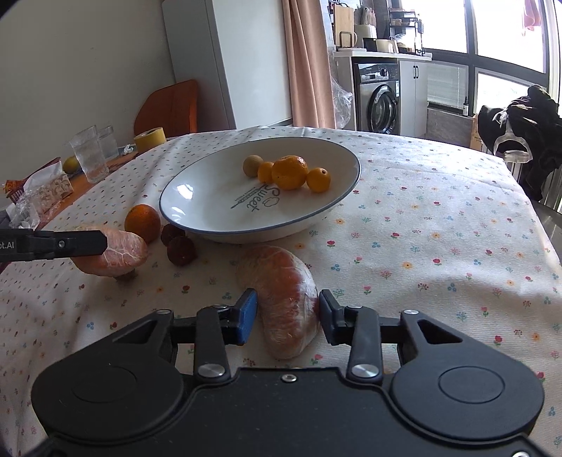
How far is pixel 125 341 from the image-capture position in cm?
6.7

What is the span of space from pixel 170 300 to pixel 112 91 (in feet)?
4.594

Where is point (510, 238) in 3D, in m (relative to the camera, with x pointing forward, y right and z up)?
(0.182, 0.210, -0.006)

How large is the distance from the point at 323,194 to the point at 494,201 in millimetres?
201

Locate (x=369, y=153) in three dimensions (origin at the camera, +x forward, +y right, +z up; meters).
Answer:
(0.365, 0.120, 0.116)

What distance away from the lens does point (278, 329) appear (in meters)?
0.119

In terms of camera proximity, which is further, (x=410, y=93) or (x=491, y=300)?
(x=410, y=93)

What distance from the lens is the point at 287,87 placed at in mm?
1126

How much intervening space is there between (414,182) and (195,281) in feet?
0.845

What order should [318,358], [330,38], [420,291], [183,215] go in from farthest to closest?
[330,38] > [183,215] > [420,291] > [318,358]

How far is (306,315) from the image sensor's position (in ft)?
0.407

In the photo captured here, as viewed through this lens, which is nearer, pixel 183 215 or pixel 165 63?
pixel 183 215

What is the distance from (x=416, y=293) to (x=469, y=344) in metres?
0.110

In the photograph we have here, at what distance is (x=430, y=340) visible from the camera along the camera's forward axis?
7.2 centimetres

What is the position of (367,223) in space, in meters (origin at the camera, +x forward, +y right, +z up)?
(0.232, 0.072, 0.008)

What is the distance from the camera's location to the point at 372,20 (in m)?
1.837

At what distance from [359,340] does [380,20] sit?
3.018m

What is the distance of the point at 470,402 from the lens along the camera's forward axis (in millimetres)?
35

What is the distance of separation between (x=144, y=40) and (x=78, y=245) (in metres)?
1.481

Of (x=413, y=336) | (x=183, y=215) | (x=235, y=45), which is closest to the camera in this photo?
(x=413, y=336)

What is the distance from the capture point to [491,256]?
0.172m

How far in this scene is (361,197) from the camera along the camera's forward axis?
0.881 ft
